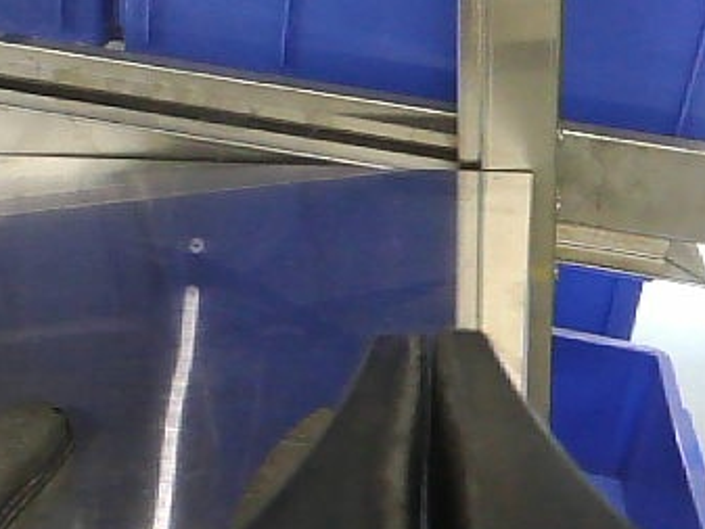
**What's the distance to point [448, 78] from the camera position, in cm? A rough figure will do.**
73 cm

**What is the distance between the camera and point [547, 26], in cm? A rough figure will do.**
60 cm

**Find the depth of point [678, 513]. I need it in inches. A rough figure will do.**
48 in

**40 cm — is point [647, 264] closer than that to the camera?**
no

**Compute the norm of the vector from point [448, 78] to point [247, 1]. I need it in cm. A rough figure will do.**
15 cm

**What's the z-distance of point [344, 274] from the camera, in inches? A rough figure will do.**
21 in

